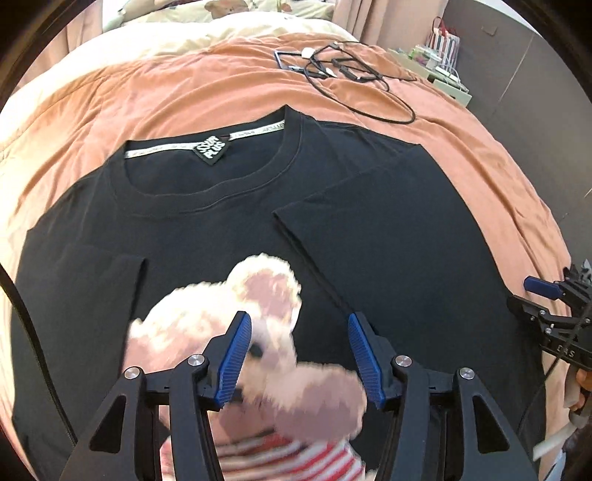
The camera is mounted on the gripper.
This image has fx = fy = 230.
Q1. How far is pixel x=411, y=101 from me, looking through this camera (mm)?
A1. 293 millimetres

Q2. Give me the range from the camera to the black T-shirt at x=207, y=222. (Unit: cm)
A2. 15 centimetres

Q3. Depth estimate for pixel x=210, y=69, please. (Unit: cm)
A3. 26 centimetres

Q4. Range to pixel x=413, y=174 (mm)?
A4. 194 millimetres

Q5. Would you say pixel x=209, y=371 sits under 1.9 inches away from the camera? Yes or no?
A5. No

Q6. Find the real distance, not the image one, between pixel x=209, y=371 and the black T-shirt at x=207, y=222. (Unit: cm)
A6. 10 centimetres

